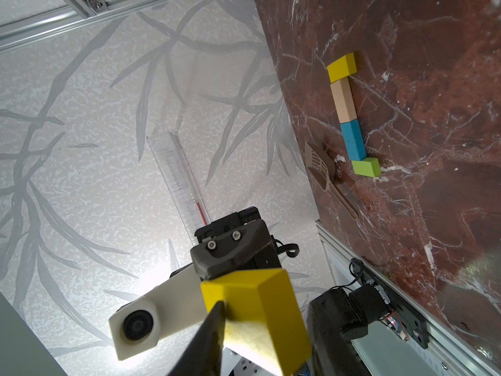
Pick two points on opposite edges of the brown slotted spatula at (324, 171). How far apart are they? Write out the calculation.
Physical size ≈ 19.3 cm
Opposite edges: (306, 144), (356, 218)
Size in pixels = √((356 − 306)² + (218 − 144)²) = 89 px
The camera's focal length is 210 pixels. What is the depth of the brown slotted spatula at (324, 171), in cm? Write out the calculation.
Distance from the camera = focal length × physical size / size in pixels = 210 × 19.3 / 89 = 45.5 cm
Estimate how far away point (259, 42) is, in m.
0.61
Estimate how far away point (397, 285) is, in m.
0.40
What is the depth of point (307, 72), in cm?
42.0
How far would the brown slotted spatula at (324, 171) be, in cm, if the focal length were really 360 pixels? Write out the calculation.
Distance from the camera = focal length × physical size / size in pixels = 360 × 19.3 / 89 = 78.1 cm
